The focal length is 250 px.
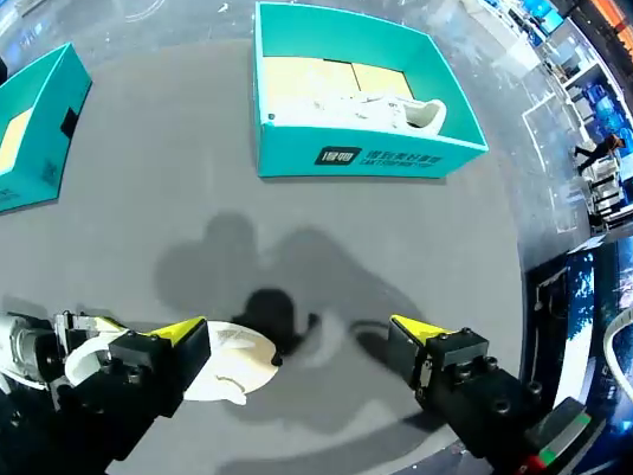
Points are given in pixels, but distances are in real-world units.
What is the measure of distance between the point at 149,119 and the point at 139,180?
126 millimetres

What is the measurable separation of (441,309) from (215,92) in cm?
58.1

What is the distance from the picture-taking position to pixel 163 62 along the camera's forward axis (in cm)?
36.8

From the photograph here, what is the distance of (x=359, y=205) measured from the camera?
1.334 ft

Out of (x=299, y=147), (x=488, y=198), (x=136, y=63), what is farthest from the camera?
(x=488, y=198)

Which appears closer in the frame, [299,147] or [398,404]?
[299,147]

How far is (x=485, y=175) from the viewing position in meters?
0.518

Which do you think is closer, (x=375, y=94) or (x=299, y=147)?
(x=299, y=147)

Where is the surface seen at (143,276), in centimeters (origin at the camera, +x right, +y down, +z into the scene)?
(-25.2, 5.9, 30.3)

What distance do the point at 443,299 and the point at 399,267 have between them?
0.388 feet

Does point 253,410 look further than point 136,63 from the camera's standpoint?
No

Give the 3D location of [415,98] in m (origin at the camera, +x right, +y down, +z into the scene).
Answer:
(0.235, -0.315, 0.483)

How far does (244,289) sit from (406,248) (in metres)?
0.274

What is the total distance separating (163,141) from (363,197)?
0.355m

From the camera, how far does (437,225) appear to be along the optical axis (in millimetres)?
442

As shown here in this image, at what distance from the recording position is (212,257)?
1.100 ft

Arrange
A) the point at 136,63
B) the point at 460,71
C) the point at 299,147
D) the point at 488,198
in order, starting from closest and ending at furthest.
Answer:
the point at 299,147 → the point at 136,63 → the point at 488,198 → the point at 460,71

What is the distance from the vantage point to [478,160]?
521mm

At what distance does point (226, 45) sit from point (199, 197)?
0.372 meters

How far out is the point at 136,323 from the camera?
0.285 meters

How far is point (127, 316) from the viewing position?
0.283 metres

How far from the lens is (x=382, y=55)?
1.442 ft

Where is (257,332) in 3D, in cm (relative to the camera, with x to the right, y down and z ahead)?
(-8.0, 13.1, 32.3)
